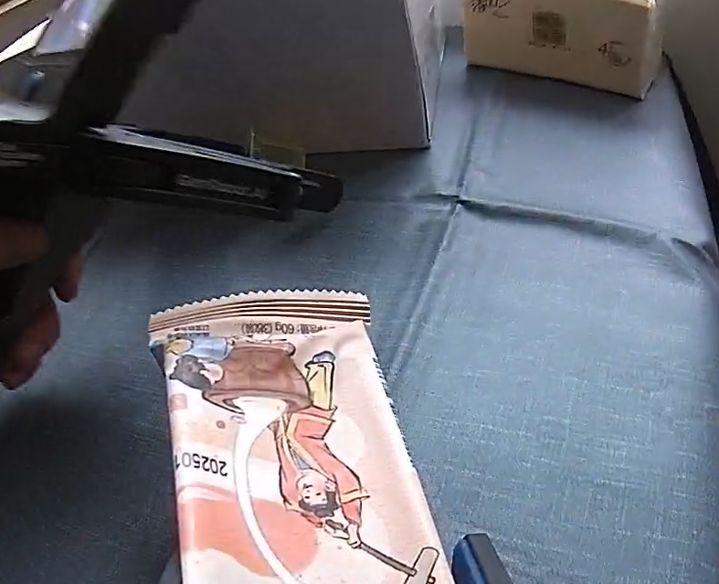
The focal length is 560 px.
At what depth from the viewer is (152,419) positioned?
21.6 centimetres

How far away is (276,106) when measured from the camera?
317 mm

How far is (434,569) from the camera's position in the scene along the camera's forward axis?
0.095 metres

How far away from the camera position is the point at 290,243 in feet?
0.910

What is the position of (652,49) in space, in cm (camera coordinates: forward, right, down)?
(31.6, 19.3, -17.1)

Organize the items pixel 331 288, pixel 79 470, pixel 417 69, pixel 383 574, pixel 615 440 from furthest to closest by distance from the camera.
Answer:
pixel 417 69 → pixel 331 288 → pixel 79 470 → pixel 615 440 → pixel 383 574

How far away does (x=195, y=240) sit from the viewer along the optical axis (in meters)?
0.296

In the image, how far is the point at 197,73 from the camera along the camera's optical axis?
0.306 meters

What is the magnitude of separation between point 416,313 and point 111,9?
0.165m

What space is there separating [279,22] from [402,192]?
115mm

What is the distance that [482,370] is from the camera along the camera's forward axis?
206 millimetres

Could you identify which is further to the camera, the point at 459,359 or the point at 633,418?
the point at 459,359

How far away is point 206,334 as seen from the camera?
0.448 ft

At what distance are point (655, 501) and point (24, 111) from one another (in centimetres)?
24.9

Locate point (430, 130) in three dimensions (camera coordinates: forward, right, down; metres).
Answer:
(0.333, 0.043, -0.100)

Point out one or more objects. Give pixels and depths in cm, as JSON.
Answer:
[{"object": "white box", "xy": [305, 37], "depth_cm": 28.2}, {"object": "long pink snack packet", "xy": [314, 567], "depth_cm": 9.2}, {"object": "tissue pack", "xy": [561, 23], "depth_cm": 33.2}]

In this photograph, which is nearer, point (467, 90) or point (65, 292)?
point (65, 292)

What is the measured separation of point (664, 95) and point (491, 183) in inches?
7.19
